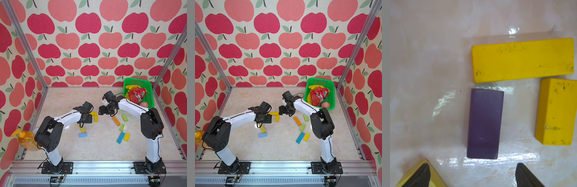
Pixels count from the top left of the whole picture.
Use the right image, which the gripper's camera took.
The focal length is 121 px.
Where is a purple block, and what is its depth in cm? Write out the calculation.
Location: (483, 123)
Edge pixels: (482, 158), (487, 89)
Size in the image = √((487 − 482)² + (158 − 89)²) = 69 px
Actual size ≈ 6.0 cm
Distance = focal length × actual size ÷ size in the image = 121 × 6.0 ÷ 69 = 10.5 cm
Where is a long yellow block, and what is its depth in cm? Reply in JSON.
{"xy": [523, 59], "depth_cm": 10.4}
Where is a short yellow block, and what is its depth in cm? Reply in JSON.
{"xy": [557, 111], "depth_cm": 11.2}
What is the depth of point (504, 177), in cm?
13.2
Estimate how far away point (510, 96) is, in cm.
12.2
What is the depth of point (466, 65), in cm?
11.6
